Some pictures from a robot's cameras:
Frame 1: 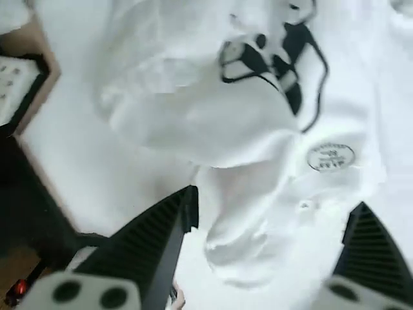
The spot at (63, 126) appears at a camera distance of 22.7 cm.
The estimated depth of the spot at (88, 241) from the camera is 25.6 cm.
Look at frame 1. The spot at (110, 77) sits 21.7 cm from the camera.
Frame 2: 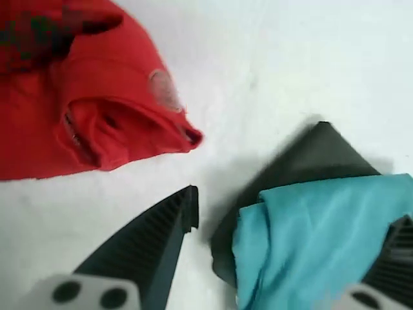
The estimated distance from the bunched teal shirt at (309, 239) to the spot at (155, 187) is 12.3 cm.
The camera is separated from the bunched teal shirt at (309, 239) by 20.4 cm.
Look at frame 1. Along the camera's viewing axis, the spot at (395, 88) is 22.8 cm out.
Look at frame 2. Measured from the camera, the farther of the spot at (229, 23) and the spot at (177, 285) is the spot at (177, 285).
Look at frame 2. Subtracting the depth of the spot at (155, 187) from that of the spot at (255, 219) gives -3.5 cm.
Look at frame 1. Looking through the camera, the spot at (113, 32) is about 20.9 cm away.
